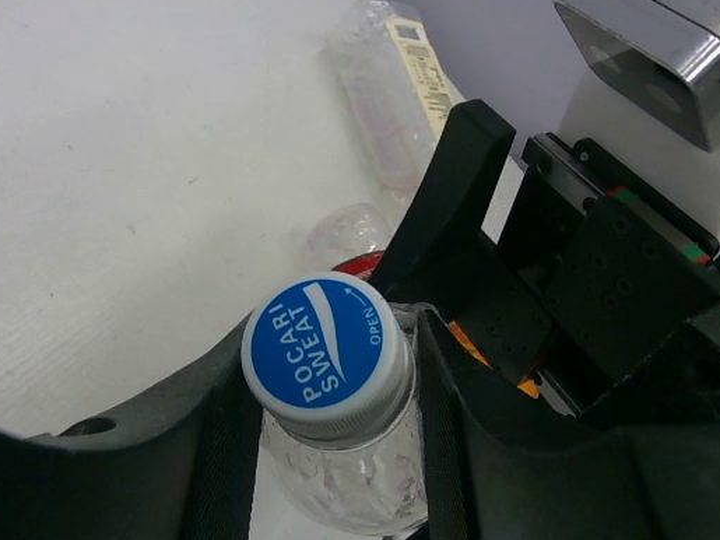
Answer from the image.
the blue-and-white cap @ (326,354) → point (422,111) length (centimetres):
38
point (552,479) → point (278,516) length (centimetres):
32
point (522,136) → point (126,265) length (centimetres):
56
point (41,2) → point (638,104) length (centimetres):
40
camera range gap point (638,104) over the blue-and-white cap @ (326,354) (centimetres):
2
